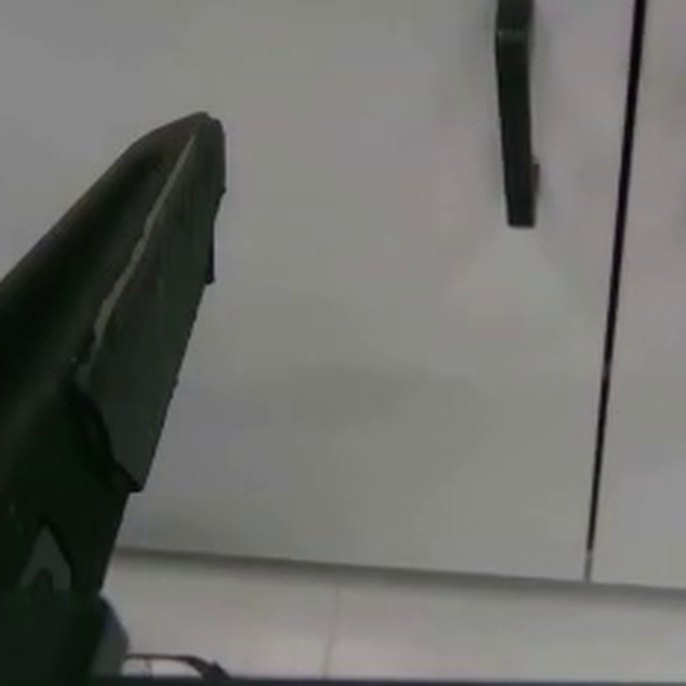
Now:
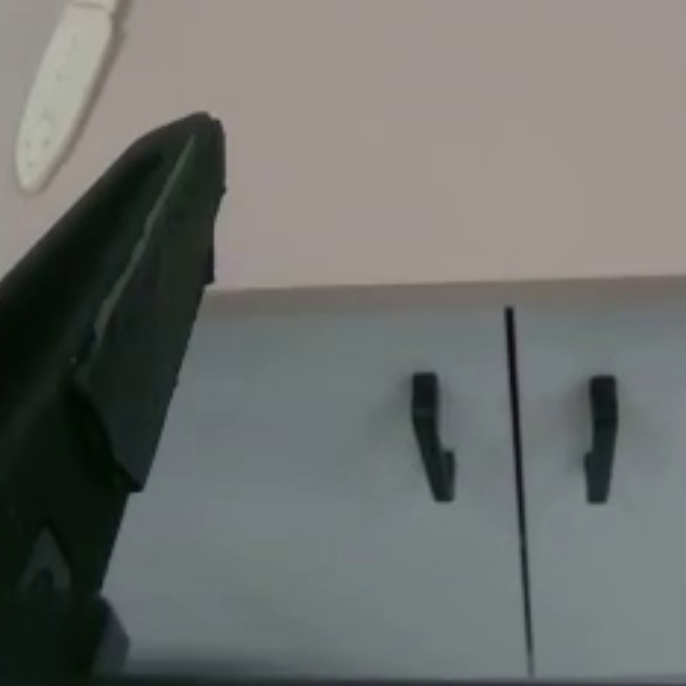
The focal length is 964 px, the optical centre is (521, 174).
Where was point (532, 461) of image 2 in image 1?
[642, 194]
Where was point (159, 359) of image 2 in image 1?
on the gripper
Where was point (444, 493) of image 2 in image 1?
[522, 216]
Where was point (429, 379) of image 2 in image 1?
[523, 0]
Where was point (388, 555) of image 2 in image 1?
[435, 366]
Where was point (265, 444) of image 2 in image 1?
[291, 128]
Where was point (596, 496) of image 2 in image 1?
out of view
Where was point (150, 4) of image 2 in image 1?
out of view
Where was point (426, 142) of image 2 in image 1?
out of view
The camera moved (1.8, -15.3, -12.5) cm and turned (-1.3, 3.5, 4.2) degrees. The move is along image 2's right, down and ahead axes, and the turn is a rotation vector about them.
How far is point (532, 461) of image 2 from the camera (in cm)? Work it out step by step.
Same point in image 1: (642, 194)
Lens distortion: small
Corrected for the turn = (642, 194) rotated by (1.3, -3.5, -4.2) degrees = (583, 165)
Shift in y = 165 - 461 = -296 px
Pixels from centre = 165 - 174 = -9 px
Depth = (focal length * move down - pixels from centre * move ahead) / shift = (964 * (-15.3) - (-9) * (-12.5)) / (-296) = (-14749.2 - 112.5) / (-296) = -14861.7 / (-296) = 50.2 cm
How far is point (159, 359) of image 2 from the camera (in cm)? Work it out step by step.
Same point in image 1: it moves with the camera, so can't triangulate
Depth by eye: about 10.1 cm
